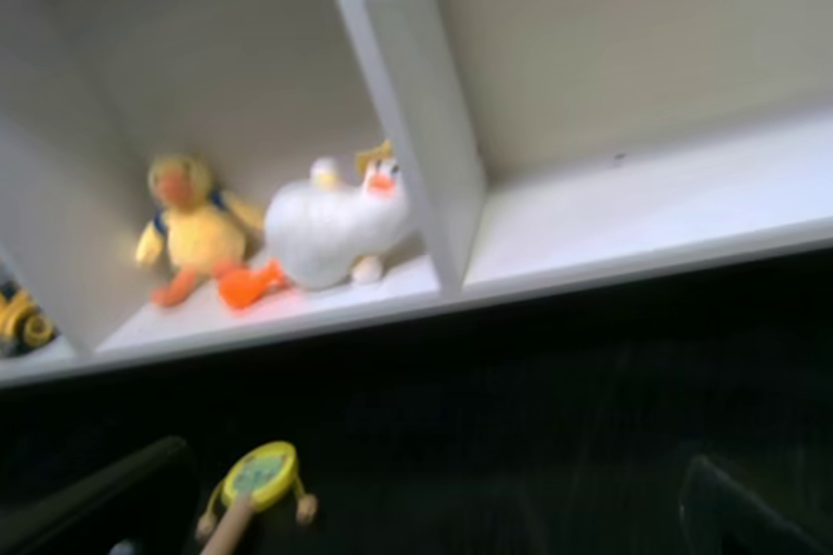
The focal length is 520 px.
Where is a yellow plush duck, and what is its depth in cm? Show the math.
Position in the image: (205, 220)
Edges: (190, 292), (210, 172)
Apparent span = sqrt((210 - 190)^2 + (292 - 172)^2) = 122 px
True span ≈ 10.6 cm
Distance from the camera = focal length * true span / apparent span = 520 * 10.6 / 122 = 45.2 cm
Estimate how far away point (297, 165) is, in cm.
45.4
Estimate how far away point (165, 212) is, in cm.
45.8
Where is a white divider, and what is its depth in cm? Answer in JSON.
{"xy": [396, 32], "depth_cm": 29.0}
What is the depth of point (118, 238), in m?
0.443
